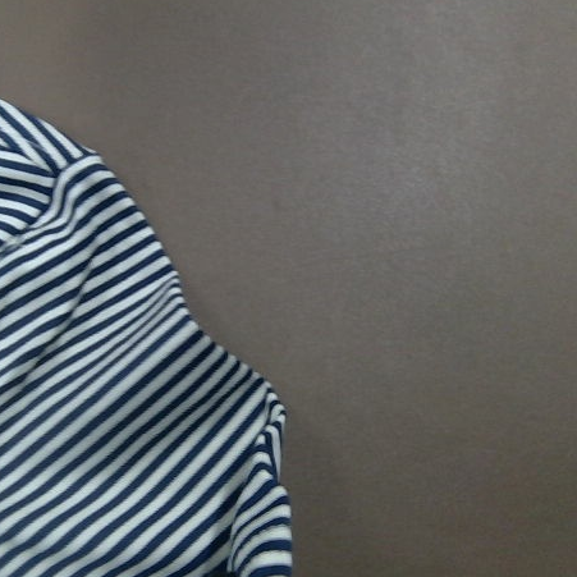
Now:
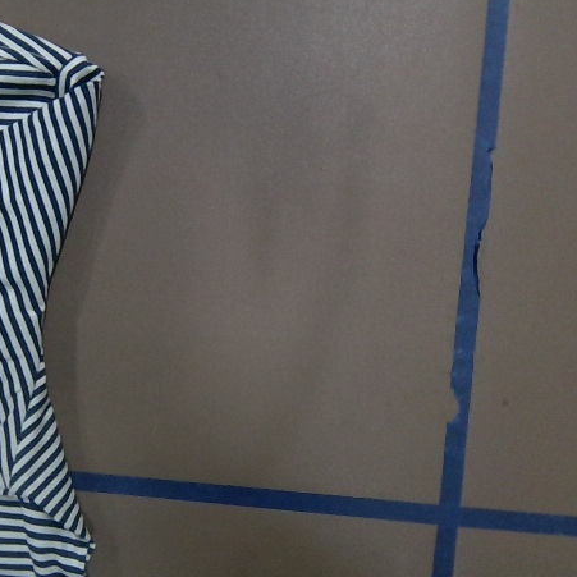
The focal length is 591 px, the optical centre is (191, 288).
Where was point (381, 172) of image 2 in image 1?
[497, 374]
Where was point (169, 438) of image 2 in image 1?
out of view
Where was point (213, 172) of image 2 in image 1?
[247, 334]
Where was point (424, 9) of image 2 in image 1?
[570, 159]
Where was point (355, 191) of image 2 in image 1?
[454, 396]
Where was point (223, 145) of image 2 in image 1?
[267, 299]
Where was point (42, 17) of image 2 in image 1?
[55, 99]
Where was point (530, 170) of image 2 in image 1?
out of view
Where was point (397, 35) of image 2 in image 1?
[531, 187]
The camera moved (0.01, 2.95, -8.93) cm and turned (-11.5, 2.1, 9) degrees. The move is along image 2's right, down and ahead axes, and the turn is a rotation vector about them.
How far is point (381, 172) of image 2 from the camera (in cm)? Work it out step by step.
Match in image 1: (497, 374)
Lens distortion: small
Corrected for the turn = (497, 374) rotated by (11.5, -2.1, -9) degrees = (470, 208)
Parallax in x = 470 - 381 = 89 px
Pixels from centre = 470 - 191 = 279 px
Depth = (focal length * move right - pixels from centre * move ahead) / parallax = (591 * 0.01 - 279 * (-8.93)) / 89 = (5.91 - (-2491.47)) / 89 = 2497.38 / 89 = 28.1 cm
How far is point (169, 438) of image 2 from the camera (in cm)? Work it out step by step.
Match in image 1: out of view, so can't triangulate
Depth ~ 29.1 cm
